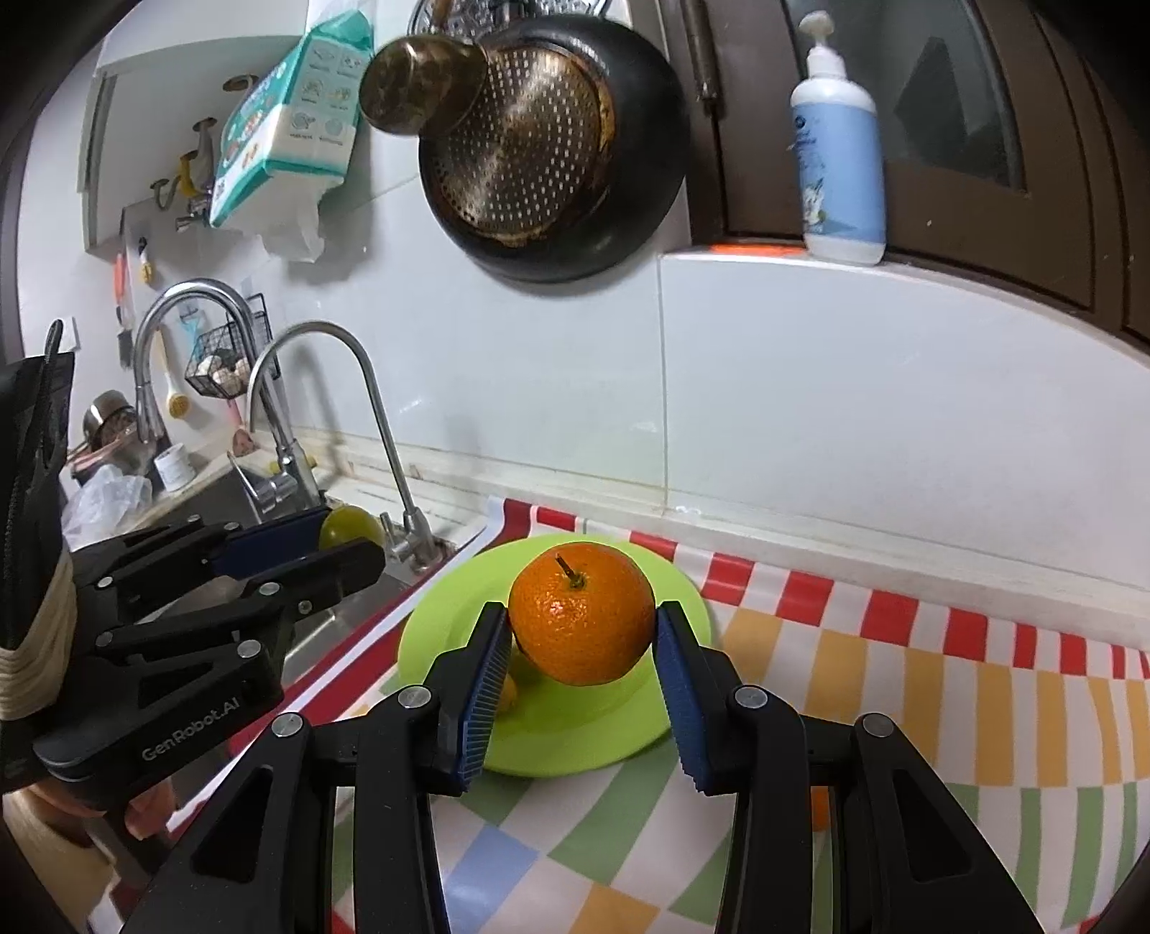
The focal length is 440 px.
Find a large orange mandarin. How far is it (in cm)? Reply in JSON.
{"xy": [583, 622], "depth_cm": 10.5}
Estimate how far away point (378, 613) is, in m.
0.35
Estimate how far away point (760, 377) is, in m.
0.28
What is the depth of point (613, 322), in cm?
31.2
